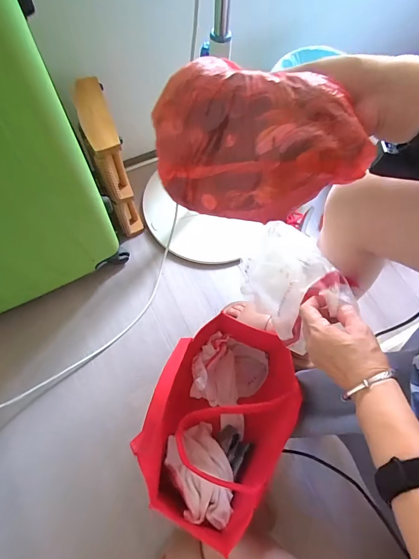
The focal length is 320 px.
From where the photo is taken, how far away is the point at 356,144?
0.248 meters

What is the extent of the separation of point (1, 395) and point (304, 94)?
0.760m

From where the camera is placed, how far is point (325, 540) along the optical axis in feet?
2.039

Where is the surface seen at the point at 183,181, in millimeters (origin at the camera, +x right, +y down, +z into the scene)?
(-23, -85, 279)

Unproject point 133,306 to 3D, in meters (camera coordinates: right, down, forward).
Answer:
(-0.186, 0.065, 0.790)

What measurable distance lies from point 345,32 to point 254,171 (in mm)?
1174

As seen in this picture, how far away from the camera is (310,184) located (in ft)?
0.837

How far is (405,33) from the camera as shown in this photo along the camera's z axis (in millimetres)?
1095

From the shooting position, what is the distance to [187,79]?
0.800 feet

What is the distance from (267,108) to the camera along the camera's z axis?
0.766 ft

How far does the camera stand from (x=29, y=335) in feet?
2.364

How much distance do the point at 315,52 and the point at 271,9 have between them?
23.2 centimetres

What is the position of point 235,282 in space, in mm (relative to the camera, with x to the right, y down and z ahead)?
(67, 8, 844)

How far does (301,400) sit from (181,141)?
1.430ft

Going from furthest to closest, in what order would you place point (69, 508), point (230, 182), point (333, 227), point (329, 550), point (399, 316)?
point (399, 316) > point (69, 508) > point (329, 550) > point (333, 227) > point (230, 182)

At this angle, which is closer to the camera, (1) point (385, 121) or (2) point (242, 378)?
(1) point (385, 121)

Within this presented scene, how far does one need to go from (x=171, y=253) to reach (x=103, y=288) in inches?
7.71

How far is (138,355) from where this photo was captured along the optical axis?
755 mm

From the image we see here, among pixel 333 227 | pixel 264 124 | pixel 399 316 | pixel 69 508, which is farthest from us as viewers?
pixel 399 316

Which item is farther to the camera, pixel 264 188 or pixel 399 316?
pixel 399 316

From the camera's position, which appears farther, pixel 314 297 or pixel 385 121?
pixel 314 297

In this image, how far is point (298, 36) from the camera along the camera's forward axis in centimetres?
104.9

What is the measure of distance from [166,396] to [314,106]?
0.436 meters
